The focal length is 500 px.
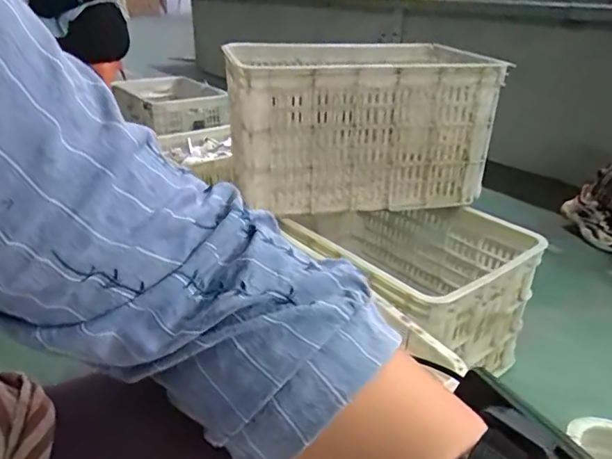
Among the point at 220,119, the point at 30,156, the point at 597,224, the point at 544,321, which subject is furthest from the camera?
the point at 220,119

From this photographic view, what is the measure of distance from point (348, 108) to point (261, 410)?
77.0 cm

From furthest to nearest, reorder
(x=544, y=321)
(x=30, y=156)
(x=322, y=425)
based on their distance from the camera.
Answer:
(x=544, y=321) → (x=322, y=425) → (x=30, y=156)

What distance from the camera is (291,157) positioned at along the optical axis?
3.061 ft

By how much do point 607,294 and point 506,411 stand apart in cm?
125.2

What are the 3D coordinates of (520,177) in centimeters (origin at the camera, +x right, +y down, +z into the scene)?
(87.8, -21.2, 206.6)

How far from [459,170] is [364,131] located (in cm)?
23.5

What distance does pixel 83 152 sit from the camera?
0.22 metres

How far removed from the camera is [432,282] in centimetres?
116.9

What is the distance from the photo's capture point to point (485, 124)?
0.94 meters

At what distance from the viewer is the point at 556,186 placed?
1.97m

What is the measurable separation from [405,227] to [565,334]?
468 millimetres

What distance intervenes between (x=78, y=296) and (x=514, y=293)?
820mm

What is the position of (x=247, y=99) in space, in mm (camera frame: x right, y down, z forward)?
(-100, -223, 867)

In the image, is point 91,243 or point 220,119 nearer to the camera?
point 91,243

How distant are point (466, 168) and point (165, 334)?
2.921 feet

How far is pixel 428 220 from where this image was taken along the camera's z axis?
3.712 ft

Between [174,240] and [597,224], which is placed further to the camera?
[597,224]

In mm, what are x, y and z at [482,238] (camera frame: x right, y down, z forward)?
(356, 18, 1020)

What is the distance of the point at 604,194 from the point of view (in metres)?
1.44

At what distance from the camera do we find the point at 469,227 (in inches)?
41.06

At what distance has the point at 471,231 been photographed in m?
1.04

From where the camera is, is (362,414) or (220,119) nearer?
(362,414)
